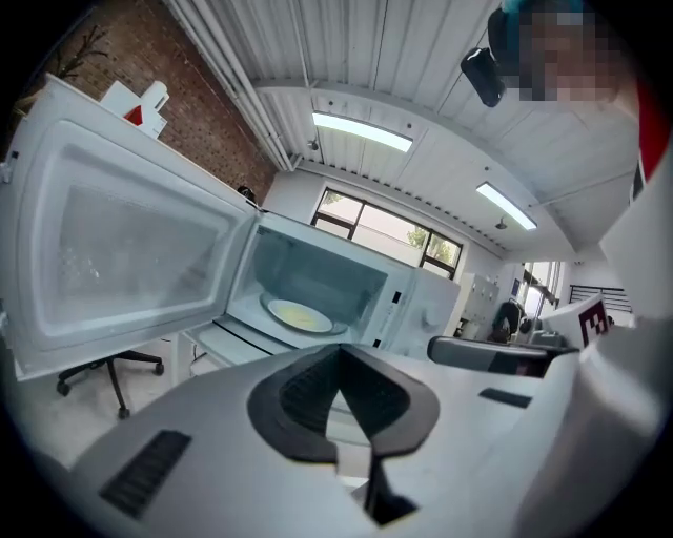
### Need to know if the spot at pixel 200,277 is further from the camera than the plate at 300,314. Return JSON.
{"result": false}

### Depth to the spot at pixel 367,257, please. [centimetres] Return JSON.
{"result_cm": 27.4}

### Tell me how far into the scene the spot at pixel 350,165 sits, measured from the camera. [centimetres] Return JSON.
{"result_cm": 249.8}

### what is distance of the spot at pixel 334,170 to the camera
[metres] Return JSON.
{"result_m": 2.693}

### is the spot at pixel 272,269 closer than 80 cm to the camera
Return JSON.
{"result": true}

